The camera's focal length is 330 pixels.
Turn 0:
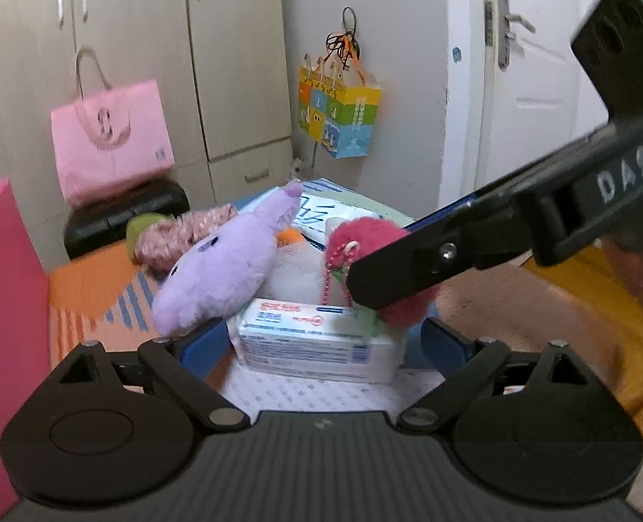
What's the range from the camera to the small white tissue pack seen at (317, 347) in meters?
0.149

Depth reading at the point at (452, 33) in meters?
0.547

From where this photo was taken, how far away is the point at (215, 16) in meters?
0.781

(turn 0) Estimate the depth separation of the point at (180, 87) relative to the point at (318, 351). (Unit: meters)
0.682

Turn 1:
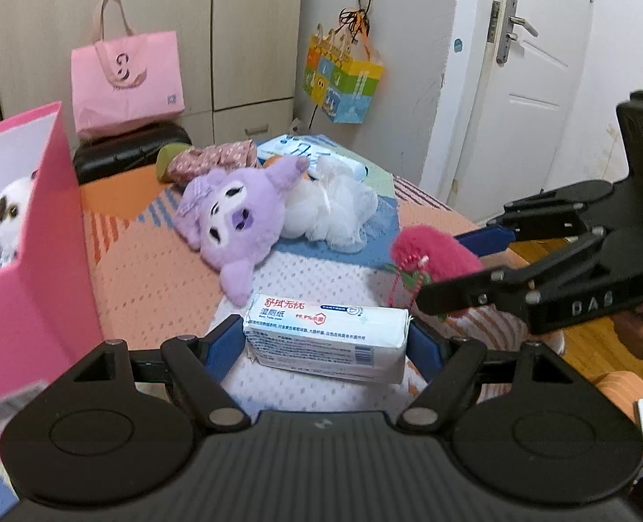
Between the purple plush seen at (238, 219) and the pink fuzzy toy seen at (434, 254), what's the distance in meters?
0.128

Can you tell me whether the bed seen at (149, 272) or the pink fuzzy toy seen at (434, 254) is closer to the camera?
pink fuzzy toy

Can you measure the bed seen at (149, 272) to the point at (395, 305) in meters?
0.182

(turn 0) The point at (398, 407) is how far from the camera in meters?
0.156

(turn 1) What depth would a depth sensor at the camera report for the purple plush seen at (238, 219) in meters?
0.217

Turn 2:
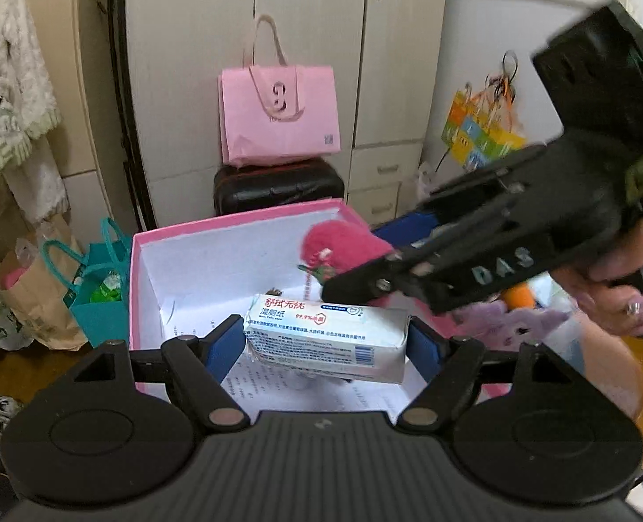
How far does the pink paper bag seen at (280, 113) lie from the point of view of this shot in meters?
0.813

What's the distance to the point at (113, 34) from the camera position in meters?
0.704

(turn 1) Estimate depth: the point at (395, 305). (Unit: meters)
0.224

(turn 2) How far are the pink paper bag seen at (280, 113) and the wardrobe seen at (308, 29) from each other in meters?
0.288

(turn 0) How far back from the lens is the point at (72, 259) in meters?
0.645

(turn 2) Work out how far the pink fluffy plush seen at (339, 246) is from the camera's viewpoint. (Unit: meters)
0.177

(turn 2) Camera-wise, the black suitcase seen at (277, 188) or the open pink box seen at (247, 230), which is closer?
open pink box

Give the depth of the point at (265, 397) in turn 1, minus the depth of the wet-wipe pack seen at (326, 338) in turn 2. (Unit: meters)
0.026

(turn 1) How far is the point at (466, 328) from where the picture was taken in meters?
0.212

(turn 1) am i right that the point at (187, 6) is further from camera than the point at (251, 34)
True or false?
False

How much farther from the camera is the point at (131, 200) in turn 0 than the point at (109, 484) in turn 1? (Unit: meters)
0.692

